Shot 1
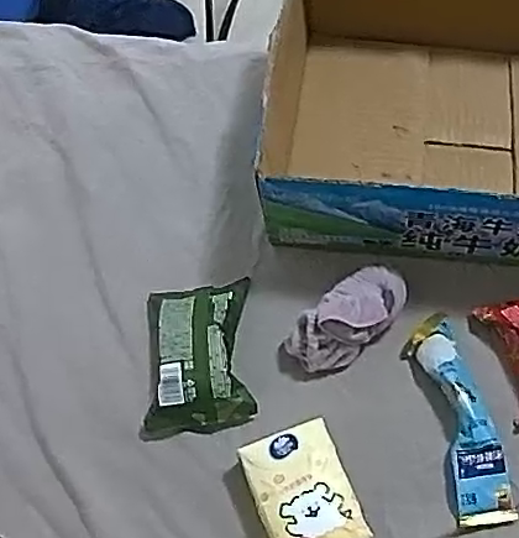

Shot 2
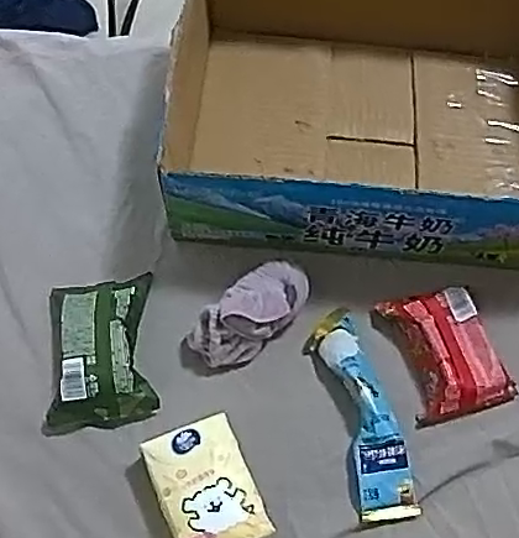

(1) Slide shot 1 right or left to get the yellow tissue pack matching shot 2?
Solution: left
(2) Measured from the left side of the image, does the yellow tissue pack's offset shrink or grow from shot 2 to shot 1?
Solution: grow
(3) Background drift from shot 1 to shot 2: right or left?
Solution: left
